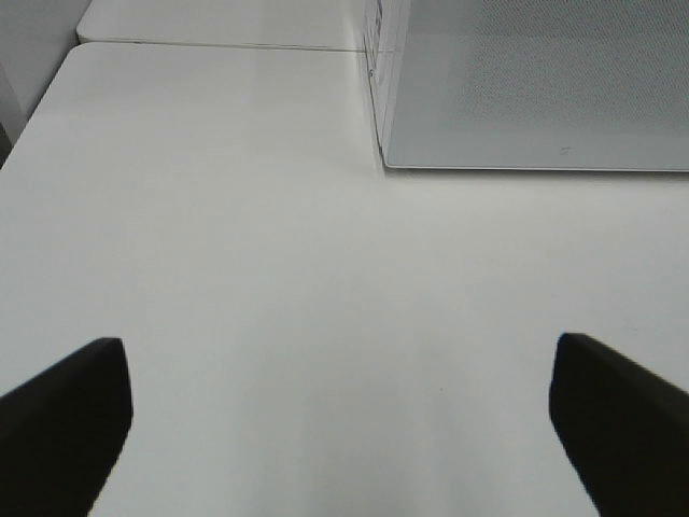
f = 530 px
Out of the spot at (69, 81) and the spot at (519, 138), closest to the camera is the spot at (519, 138).
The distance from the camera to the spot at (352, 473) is 33.9 cm.
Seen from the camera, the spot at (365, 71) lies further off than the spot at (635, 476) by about 58.5 cm.
